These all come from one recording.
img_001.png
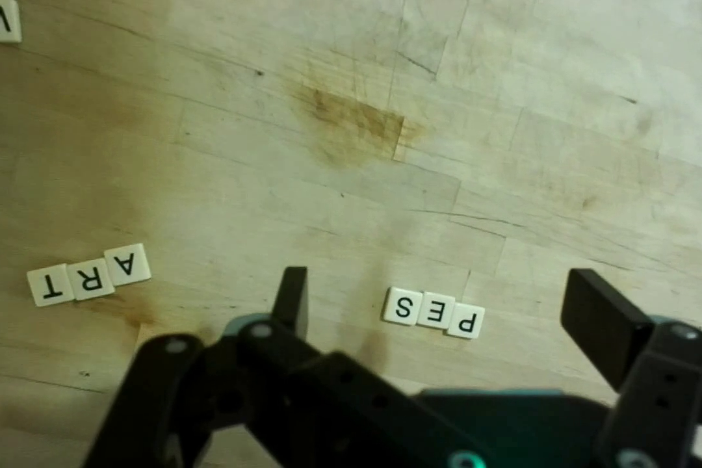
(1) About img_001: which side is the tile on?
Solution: Left.
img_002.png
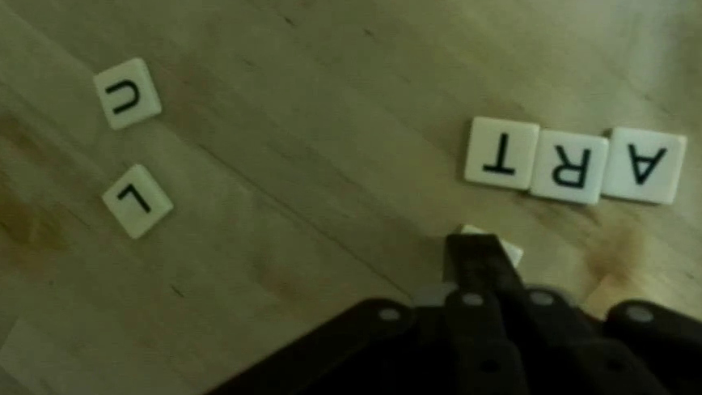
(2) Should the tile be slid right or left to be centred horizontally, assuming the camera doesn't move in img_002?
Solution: Left.
